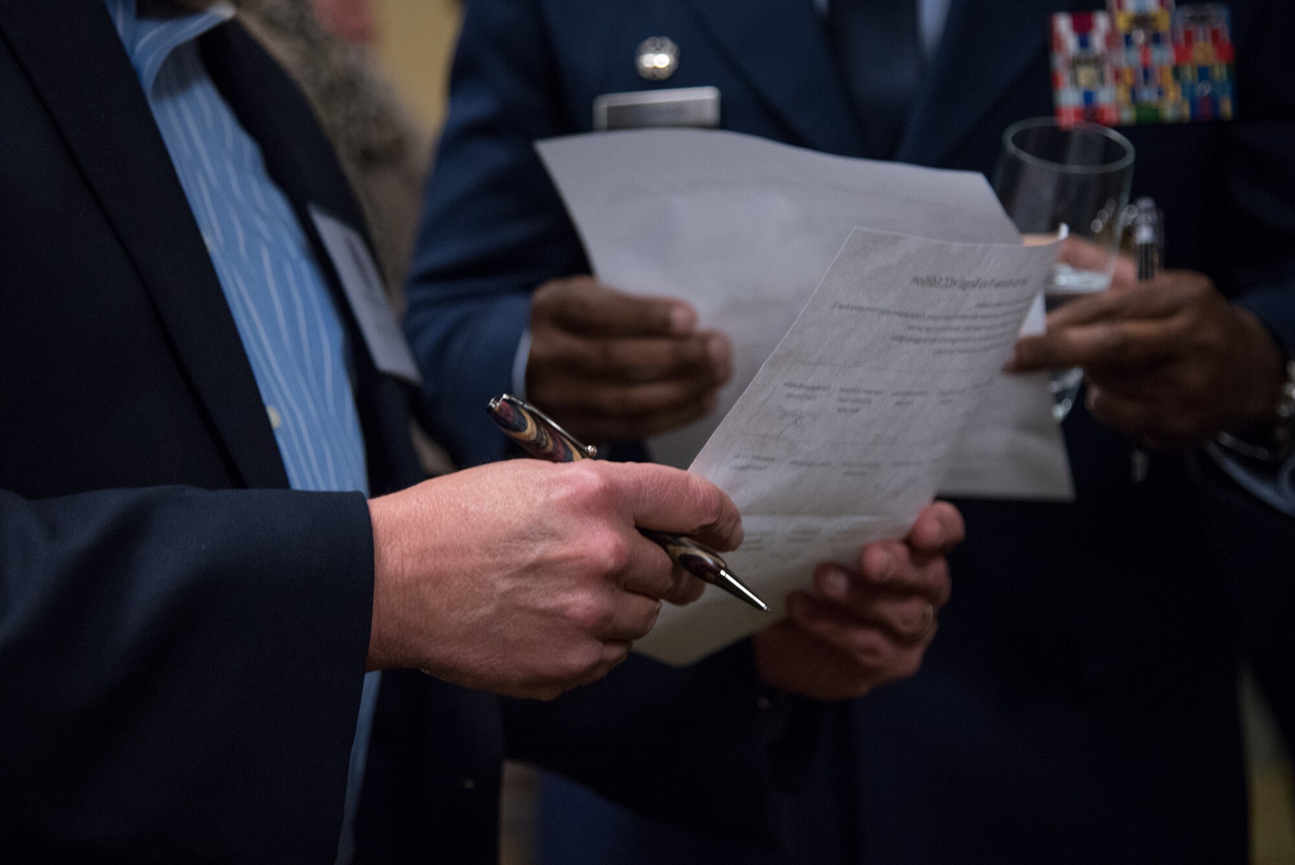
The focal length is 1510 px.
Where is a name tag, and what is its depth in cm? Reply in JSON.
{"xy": [366, 297], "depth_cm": 69.9}
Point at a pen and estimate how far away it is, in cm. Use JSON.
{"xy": [1146, 275], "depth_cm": 66.6}
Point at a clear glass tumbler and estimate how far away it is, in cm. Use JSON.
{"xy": [1068, 201], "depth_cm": 63.3}
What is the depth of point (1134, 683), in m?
0.754
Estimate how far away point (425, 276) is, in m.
0.849
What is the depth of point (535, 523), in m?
0.476
